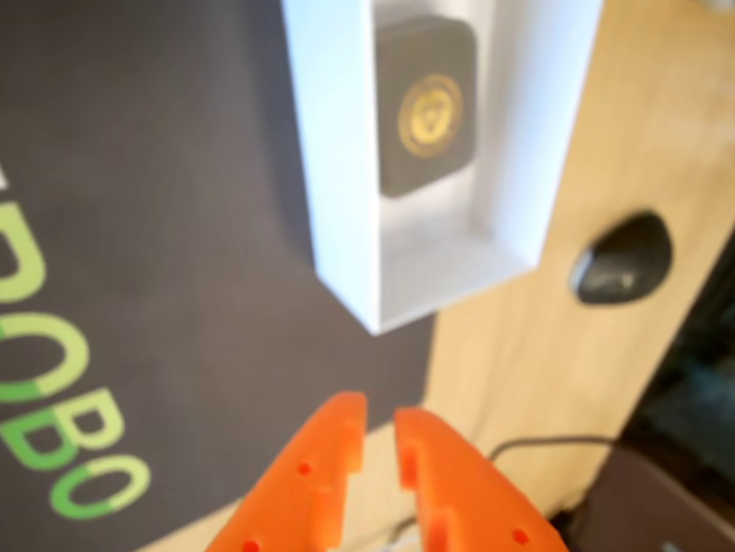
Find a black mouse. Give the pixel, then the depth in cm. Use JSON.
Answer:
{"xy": [621, 256], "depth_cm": 32.5}

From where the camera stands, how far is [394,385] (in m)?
0.29

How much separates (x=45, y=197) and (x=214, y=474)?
22.9 centimetres

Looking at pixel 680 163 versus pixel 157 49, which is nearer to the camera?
pixel 157 49

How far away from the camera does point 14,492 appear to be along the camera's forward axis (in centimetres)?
17.9

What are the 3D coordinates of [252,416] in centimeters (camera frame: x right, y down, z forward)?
(-9.1, 11.2, 23.7)

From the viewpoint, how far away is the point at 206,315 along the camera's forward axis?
0.19 metres

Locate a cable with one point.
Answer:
[552,440]

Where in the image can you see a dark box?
(675, 531)

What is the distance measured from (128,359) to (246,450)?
0.12 meters

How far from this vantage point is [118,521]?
0.733ft

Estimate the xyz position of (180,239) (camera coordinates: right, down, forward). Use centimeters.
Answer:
(-10.5, -2.0, 16.8)

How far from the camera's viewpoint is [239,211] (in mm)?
175

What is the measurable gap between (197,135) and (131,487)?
0.25m

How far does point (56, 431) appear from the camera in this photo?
17.7 cm

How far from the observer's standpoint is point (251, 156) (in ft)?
0.55

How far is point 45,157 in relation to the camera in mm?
131

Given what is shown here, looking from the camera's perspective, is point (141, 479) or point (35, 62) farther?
point (141, 479)

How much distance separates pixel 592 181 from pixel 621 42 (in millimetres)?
109

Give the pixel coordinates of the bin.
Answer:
(334, 145)

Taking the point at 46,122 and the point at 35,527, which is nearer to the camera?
the point at 46,122
